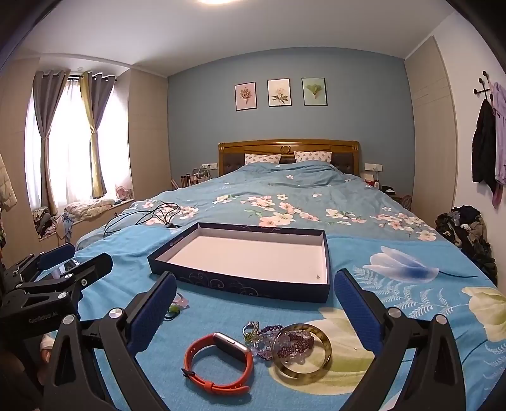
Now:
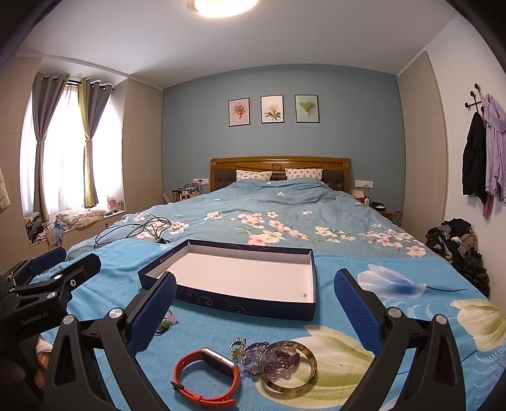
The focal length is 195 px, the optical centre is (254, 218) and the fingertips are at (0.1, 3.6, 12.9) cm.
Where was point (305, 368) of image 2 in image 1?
[319, 352]
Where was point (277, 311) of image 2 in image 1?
[290, 293]
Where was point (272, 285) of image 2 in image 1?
[284, 266]
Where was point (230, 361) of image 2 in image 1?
[243, 345]
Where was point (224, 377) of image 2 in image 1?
[236, 363]
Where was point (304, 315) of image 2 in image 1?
[318, 297]
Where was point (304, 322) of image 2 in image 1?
[318, 304]
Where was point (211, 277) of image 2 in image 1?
[222, 259]
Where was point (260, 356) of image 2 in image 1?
[274, 340]
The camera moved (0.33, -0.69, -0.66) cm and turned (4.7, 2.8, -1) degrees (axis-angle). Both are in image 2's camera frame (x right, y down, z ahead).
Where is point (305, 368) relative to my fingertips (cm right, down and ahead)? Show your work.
Match in image 1: (319, 352)
Lens distortion: too large to triangulate
Estimated depth ≈ 15.8 cm
Right of the camera ≈ 5.4 cm
Down from the camera ≈ 16.0 cm
Offset = (right, down, depth) - fingertips = (5.4, 16.0, 15.8) - (0.1, 3.6, 12.9) = (5.3, 12.4, 2.9) cm
Between the fingers? no
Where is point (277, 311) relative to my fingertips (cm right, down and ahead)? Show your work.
Match in image 1: (290, 293)
Lens distortion: small
With the camera's turn undone = (290, 293) rotated by (-4.7, -2.8, 1) degrees = (280, 312)
Disparity in x = 280 - 277 = 3 px, too small to triangulate
Estimated depth ≈ 24.3 cm
Right of the camera ≈ 3.1 cm
Down from the camera ≈ 12.6 cm
Offset = (right, down, depth) - fingertips = (3.1, 12.6, 24.3) - (0.1, 3.6, 12.9) = (3.0, 9.0, 11.4) cm
Between the fingers? no
